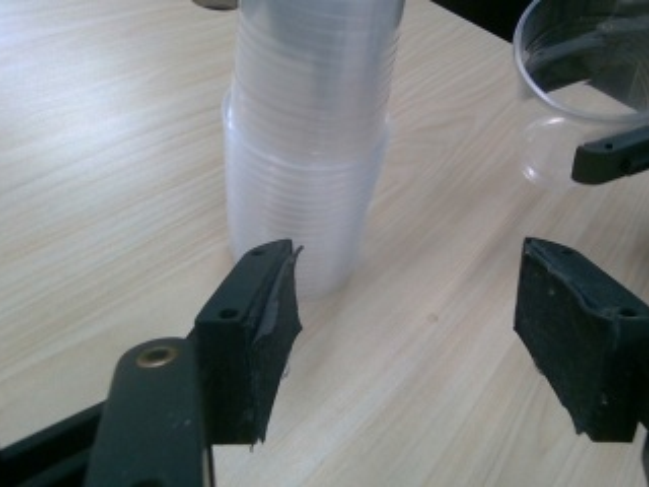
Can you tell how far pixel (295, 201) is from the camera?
Measured from the camera, pixel (295, 201) is 18.4 centimeters away.
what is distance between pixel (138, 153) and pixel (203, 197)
The distance separating pixel (138, 153) and pixel (203, 197) is roughly 5.7 centimeters.
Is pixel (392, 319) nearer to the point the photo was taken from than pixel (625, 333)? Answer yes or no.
No
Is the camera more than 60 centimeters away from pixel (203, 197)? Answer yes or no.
No
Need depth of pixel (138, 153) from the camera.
In camera coordinates, pixel (138, 153) has a depth of 29.3 centimeters.
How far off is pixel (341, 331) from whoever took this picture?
The distance between the camera and pixel (341, 331) comes out to 22.9 centimeters.
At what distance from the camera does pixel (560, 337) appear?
The camera sees pixel (560, 337) at a depth of 8.0 centimeters.
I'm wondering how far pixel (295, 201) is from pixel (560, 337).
The estimated distance from pixel (295, 201) to pixel (560, 337) is 12.4 centimeters.
